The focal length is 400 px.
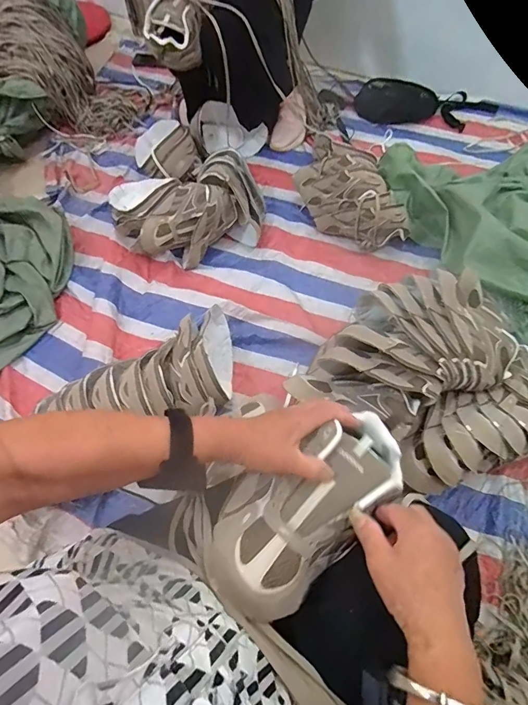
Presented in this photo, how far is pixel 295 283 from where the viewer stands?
3.500 feet

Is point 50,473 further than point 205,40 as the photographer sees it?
No

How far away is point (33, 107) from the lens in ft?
4.24

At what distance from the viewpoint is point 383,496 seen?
40.1cm

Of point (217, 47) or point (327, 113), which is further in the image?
point (327, 113)

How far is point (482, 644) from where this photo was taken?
0.67 metres

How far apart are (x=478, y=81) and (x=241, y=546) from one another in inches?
67.63

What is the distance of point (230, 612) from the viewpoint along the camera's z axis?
0.36m

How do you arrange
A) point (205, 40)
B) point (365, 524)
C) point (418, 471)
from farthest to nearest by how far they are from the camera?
point (205, 40) → point (418, 471) → point (365, 524)

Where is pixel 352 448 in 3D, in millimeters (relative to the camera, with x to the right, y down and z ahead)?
(93, 101, 421)

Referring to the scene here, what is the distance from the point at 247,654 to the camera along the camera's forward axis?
335 mm

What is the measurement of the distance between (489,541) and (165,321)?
840mm

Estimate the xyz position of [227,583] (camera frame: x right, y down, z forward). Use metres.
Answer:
(-0.034, 0.213, 0.369)

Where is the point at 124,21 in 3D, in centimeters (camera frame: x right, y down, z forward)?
(-61.5, -146.1, 175.9)

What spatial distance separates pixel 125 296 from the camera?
1040 mm

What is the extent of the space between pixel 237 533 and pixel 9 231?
1.09 m

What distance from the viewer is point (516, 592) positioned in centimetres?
70.6

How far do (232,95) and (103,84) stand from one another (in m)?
0.76

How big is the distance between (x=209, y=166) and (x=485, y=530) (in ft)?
3.59

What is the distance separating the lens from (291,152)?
1.33 metres

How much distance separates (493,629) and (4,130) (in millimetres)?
1792

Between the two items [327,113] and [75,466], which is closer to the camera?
[75,466]

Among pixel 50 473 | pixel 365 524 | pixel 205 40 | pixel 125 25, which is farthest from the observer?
pixel 125 25
